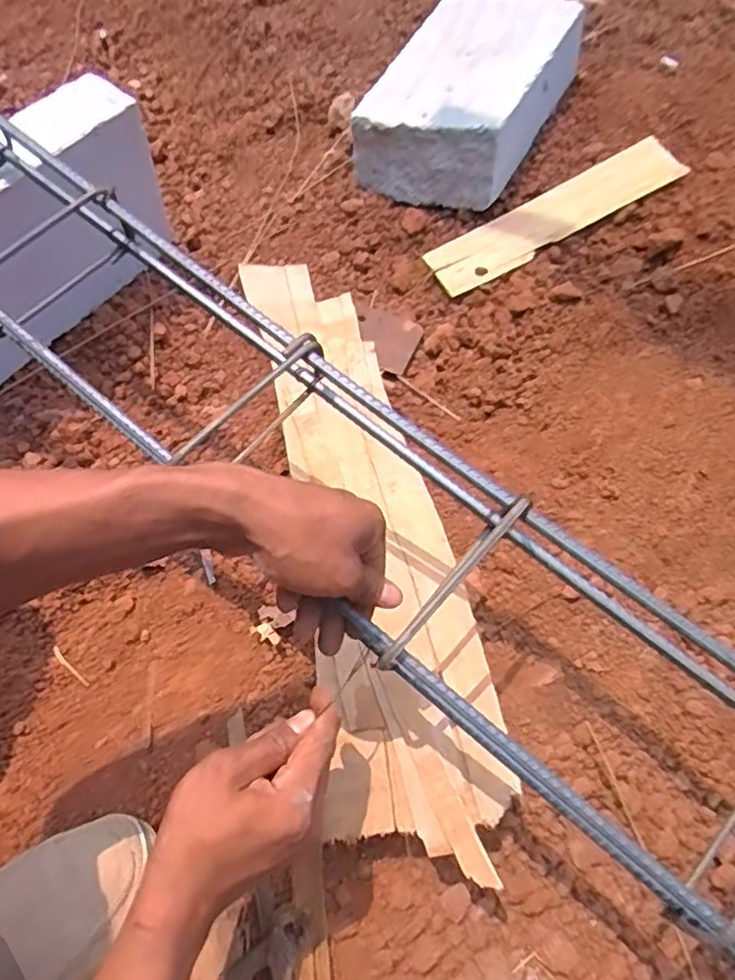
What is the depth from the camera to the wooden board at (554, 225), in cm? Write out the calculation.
Opposite edges: (435, 278), (672, 154)
Physical size parallel to the image plane ≈ 33.8 cm
Apparent size = √((672 - 435)² + (278 - 154)²) = 267 px
Focal length ≈ 640 px
Distance from the camera = focal length · physical size / apparent size = 640 · 33.8 / 267 = 81.0 cm
